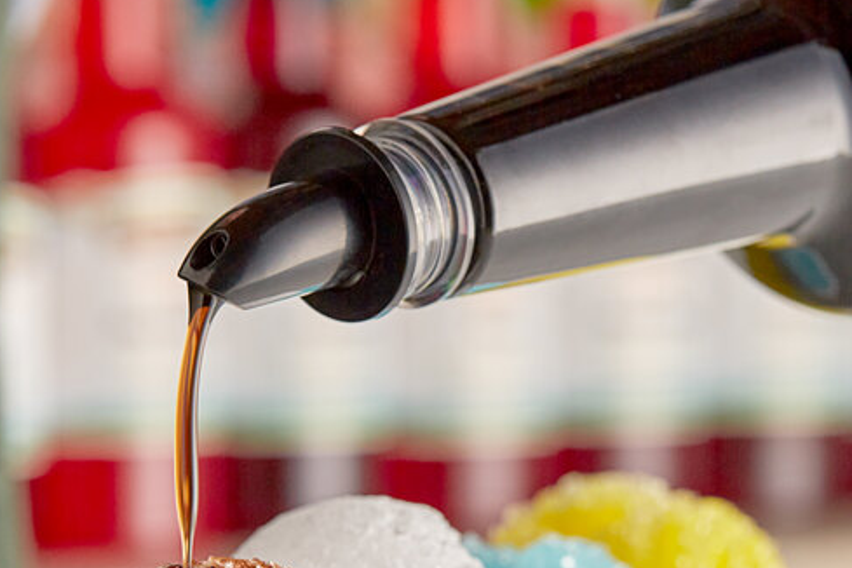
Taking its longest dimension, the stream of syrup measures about 5.2 cm.
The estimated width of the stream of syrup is 0.3 cm.
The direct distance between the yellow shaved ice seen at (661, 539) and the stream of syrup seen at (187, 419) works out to 22.4 cm.
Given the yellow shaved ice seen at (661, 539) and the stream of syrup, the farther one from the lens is the yellow shaved ice.
